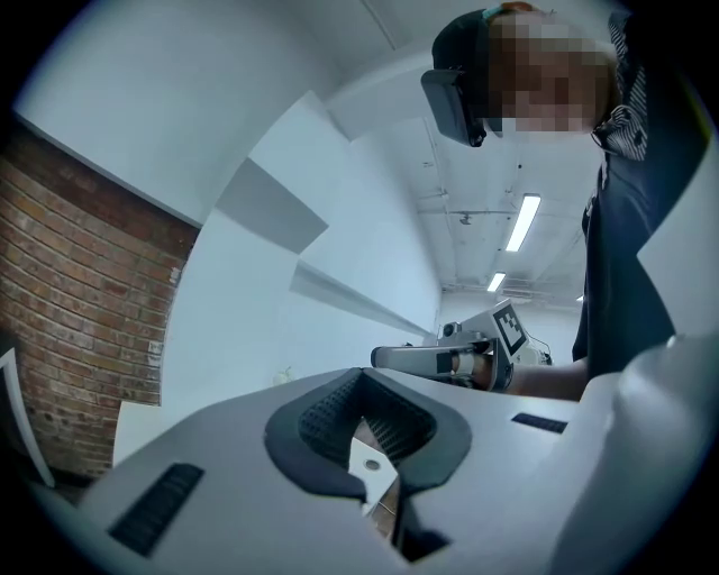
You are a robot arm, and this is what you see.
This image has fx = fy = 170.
How far does the white wall at 281,281 lie from the point of view of this shot in cm? Return JSON.
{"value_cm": 70}
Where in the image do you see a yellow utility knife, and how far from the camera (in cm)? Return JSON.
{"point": null, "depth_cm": null}
Please tell me the depth of pixel 367,280 as seen from the camera. Measure in cm. Return JSON.
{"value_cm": 134}
How much distance separates the camera from pixel 391,306 in cm? Return JSON.
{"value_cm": 177}
